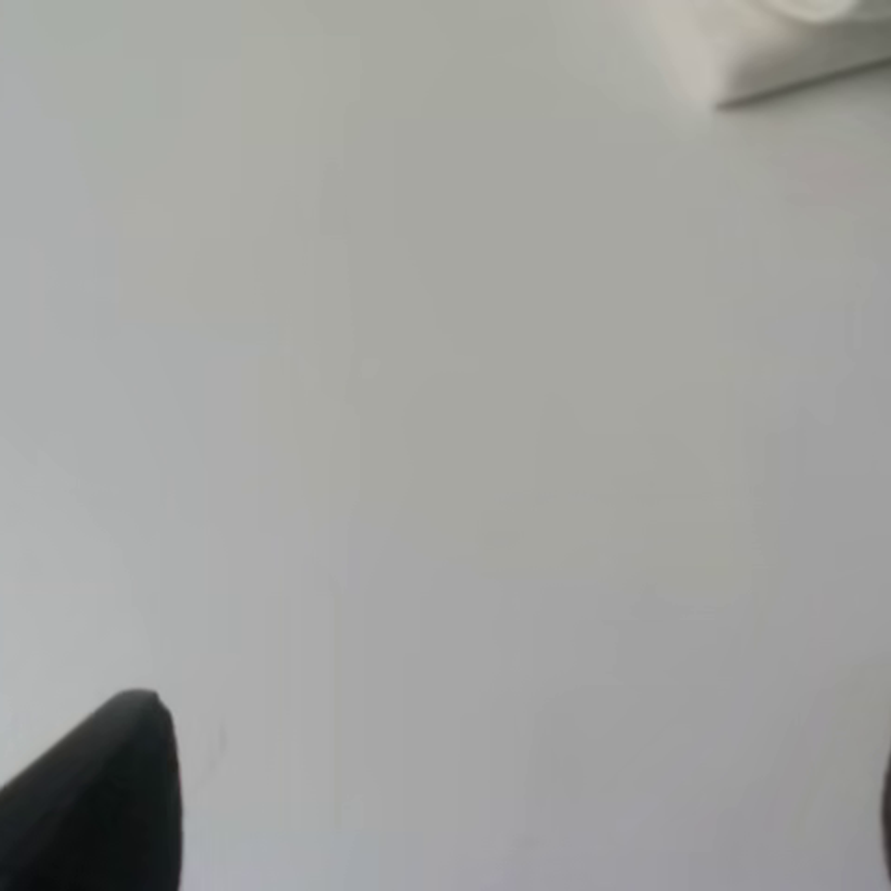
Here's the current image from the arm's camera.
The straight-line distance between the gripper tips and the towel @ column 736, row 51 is 34.6 cm.
